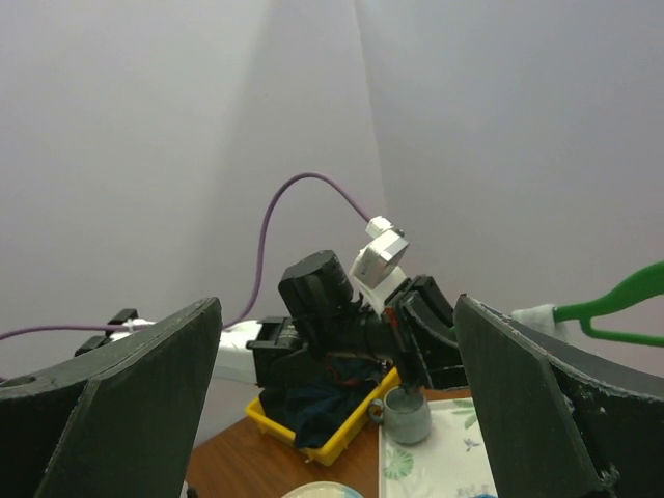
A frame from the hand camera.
Prompt: Estimate how far the spot at 576,384 lies from the spot at 106,213 in the physical scene. Reply in plain English.
Response: The distance separating the spot at 106,213 and the spot at 576,384 is roughly 84.7 cm.

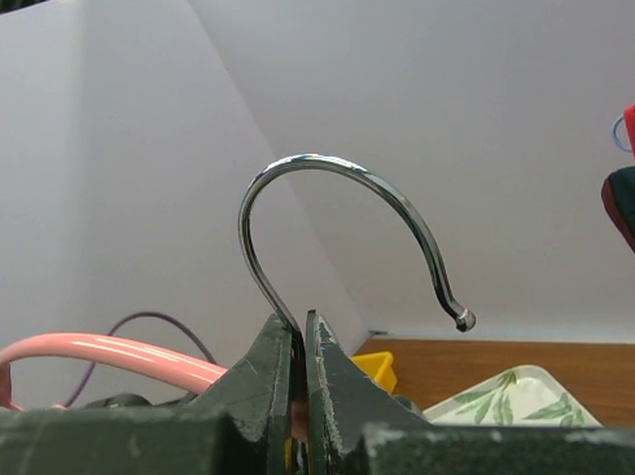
Prompt: Estimate how far the spot at 341,194 lies from the spot at 277,330 in the physical scene. Reply in plain English.
Response: The distance separating the spot at 277,330 and the spot at 341,194 is roughly 96.2 cm.

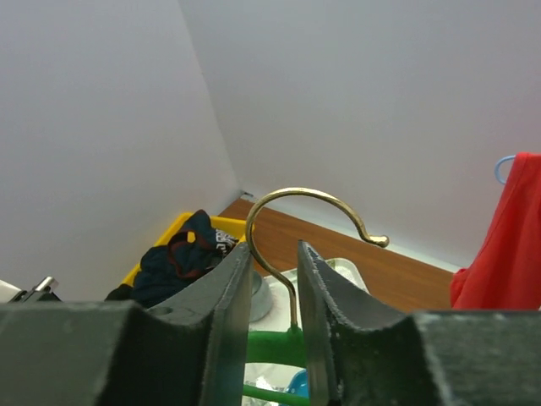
Prompt: Estimate how far the spot at 472,282 lies from the spot at 227,135 in the physical scene. Reply in plain English.
Response: The distance separating the spot at 227,135 and the spot at 472,282 is roughly 75.8 cm.

